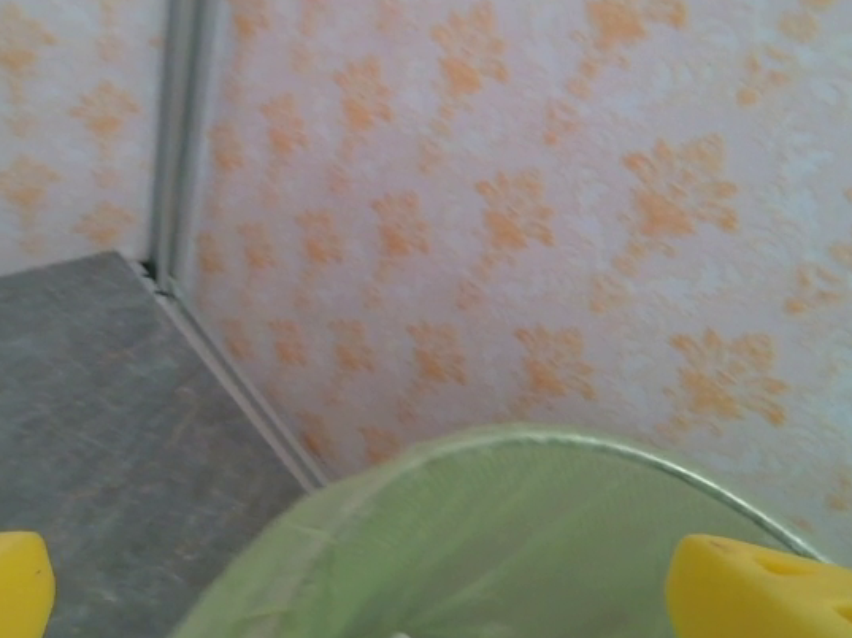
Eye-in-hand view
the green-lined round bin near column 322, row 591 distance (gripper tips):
11 cm.
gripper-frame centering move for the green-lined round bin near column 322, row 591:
Left by 1 cm / down by 8 cm.
